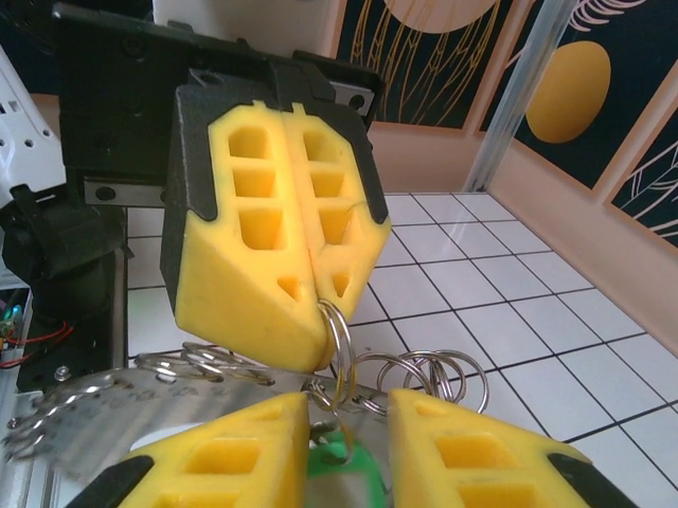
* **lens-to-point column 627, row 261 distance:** 68 centimetres
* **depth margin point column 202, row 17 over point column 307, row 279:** 3 centimetres
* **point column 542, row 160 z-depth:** 82 centimetres
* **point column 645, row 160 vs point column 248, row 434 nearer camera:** point column 248, row 434
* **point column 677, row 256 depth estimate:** 62 centimetres
